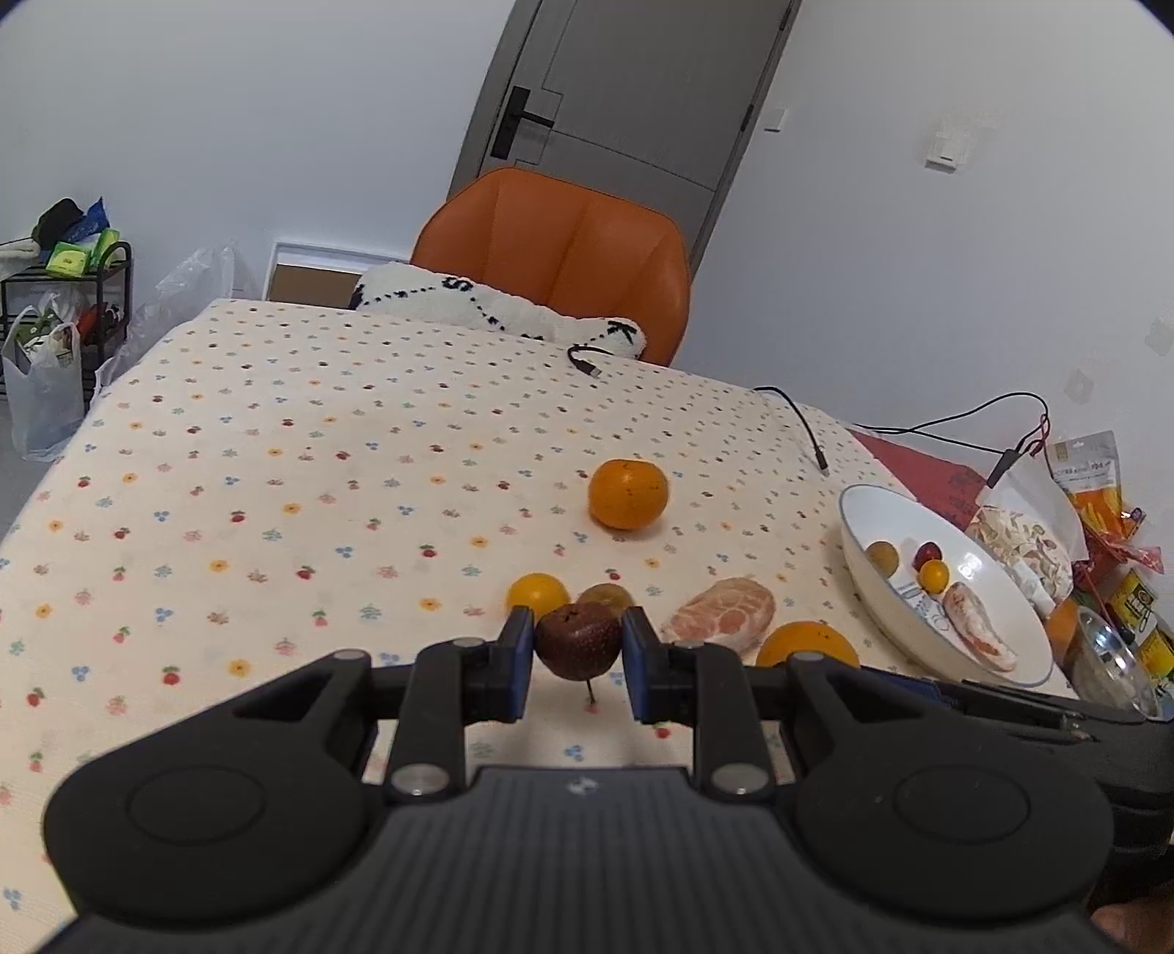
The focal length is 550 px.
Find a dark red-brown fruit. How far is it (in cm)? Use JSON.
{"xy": [577, 639], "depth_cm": 14.3}
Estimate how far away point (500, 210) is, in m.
0.856
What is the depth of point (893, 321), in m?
1.060
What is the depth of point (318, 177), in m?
1.266
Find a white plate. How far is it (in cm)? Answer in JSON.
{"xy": [866, 580], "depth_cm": 28.6}
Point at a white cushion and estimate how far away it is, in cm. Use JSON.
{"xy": [500, 305], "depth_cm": 82.3}
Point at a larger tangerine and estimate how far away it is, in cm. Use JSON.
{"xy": [628, 492], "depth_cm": 27.7}
